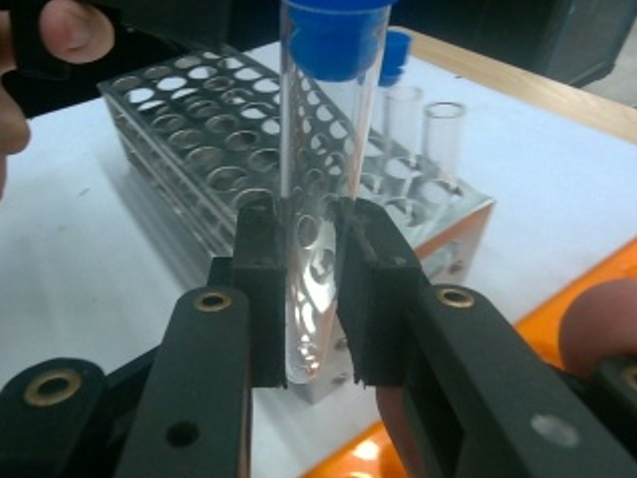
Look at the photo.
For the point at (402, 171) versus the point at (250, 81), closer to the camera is the point at (402, 171).
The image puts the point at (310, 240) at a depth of 2.9 in.
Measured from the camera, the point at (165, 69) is 11.8 in away.
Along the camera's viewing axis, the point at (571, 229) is 11.5 in out.
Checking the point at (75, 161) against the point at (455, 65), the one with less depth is the point at (75, 161).
